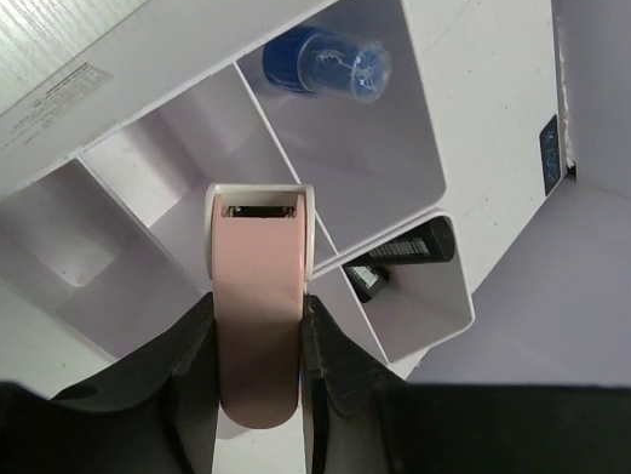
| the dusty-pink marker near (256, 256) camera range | 116 millimeters |
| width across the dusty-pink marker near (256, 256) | 22 millimeters |
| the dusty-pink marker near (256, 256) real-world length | 65 millimeters |
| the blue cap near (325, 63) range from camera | 143 millimeters |
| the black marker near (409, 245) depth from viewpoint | 210 millimeters |
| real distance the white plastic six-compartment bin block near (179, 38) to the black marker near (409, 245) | 126 millimeters |
